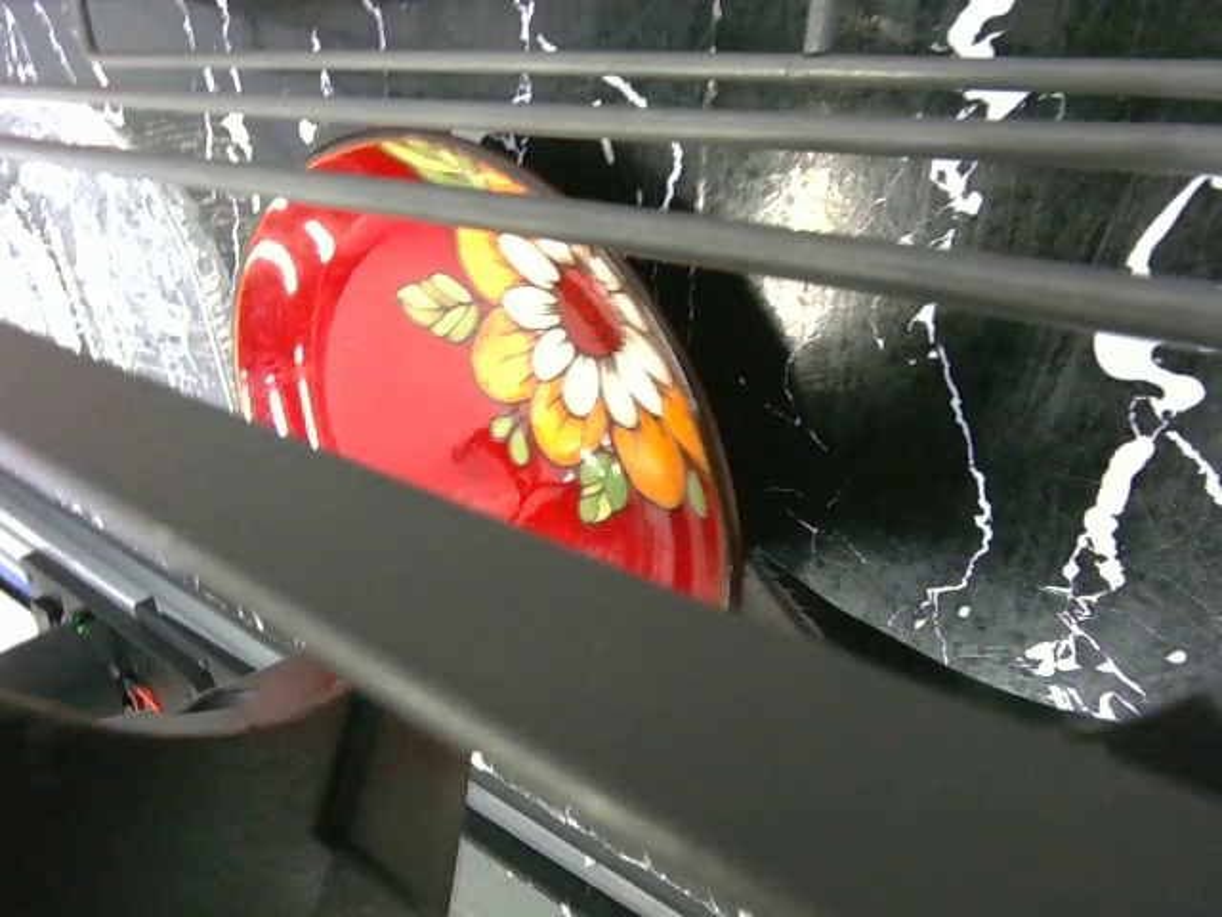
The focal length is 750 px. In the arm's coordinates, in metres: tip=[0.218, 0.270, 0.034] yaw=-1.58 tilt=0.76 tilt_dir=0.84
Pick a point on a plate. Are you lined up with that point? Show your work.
Plate: pixel (478, 384)
Where the gripper would land if it went straight down: (635, 545)
Gap right in the picture ≈ -0.045 m
Gap up in the picture ≈ 0.027 m
Picture right, in the arm's axes = (cos(yaw), sin(yaw)) = (cos(-1.58), sin(-1.58)) = (-0.009, -1.000)
Picture up, in the arm's axes = (-sin(yaw), cos(yaw)) = (1.000, -0.009)
Move = gap right × picture right + gap up × picture up = -0.045 × (-0.009, -1.000) + 0.027 × (1.000, -0.009) = (0.027, 0.045) m
Target = tip + move = (0.218, 0.270) + (0.027, 0.045) = (0.245, 0.315) m
Distance to move = √(0.027² + 0.045²) = 0.052 m
Lined up (within 0.02 m)? 0.052 ≥ 0.02, so no
